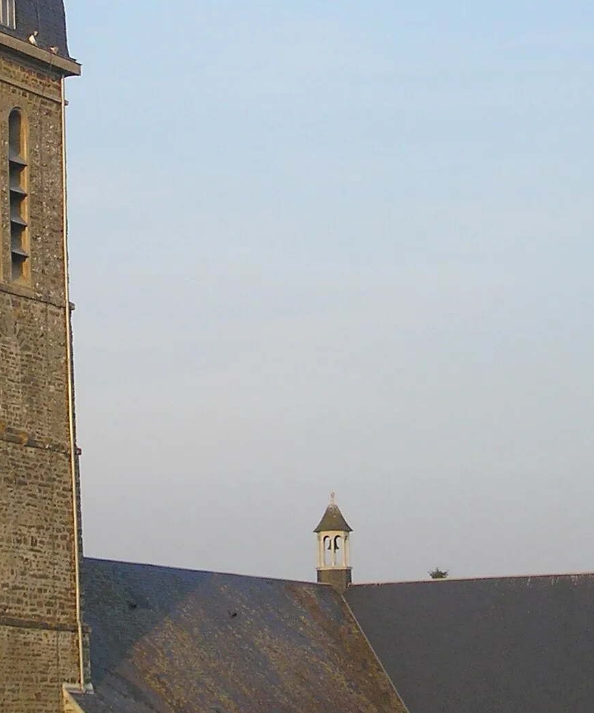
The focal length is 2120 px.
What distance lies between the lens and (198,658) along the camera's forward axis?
33336 mm

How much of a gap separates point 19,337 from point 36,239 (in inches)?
64.4

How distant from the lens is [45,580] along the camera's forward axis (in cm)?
2907

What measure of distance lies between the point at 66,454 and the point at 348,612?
37.5ft

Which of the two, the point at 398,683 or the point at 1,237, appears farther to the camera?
the point at 398,683

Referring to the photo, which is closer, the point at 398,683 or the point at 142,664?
the point at 142,664

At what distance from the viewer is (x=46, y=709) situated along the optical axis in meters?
28.7

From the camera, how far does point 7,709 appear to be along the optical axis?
27914mm

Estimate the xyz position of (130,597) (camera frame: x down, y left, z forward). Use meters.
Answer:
(3.74, 2.60, 33.17)

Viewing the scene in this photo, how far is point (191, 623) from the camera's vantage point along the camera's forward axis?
1351 inches

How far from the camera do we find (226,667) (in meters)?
33.8

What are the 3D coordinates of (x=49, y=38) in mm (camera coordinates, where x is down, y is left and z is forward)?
(-4680, 3631, 30885)

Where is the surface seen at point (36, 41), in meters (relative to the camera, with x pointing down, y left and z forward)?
(-4.56, 3.76, 30.40)

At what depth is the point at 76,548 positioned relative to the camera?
29.7 metres

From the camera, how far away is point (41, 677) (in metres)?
28.7

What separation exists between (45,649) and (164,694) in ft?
10.3

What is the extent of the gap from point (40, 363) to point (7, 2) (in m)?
5.16

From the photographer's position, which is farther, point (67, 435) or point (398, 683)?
point (398, 683)

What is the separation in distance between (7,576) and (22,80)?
281 inches

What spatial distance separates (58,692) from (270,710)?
17.8 feet

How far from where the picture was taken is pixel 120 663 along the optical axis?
31285 mm
